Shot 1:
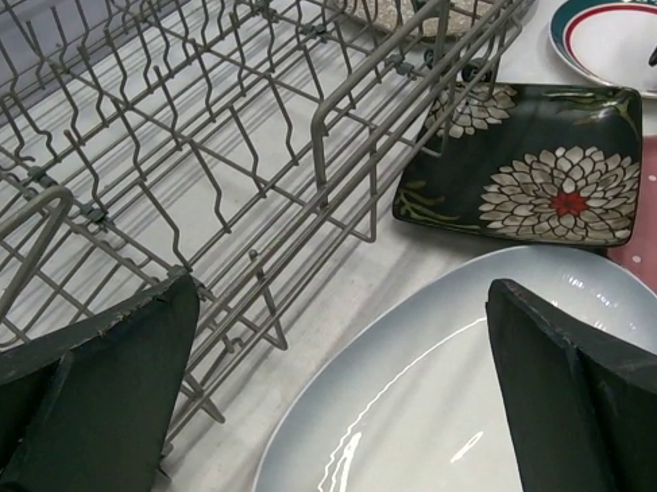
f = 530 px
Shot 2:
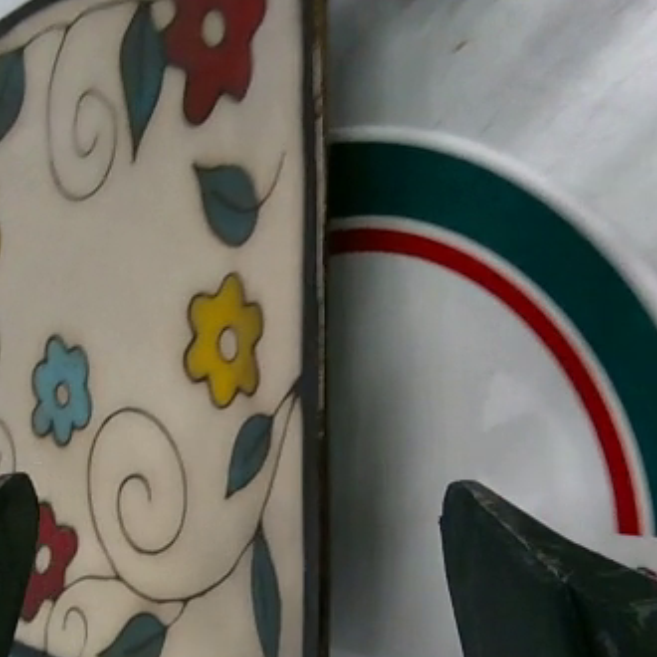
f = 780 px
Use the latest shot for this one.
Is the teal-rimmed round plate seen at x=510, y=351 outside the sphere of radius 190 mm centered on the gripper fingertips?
No
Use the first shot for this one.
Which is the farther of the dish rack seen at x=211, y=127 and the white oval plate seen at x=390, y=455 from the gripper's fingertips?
dish rack
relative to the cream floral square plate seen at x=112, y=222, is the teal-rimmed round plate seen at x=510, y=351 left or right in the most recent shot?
right
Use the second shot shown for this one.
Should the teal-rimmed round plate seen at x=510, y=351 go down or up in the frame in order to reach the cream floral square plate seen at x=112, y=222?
up
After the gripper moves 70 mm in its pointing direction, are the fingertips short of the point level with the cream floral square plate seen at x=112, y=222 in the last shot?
Yes
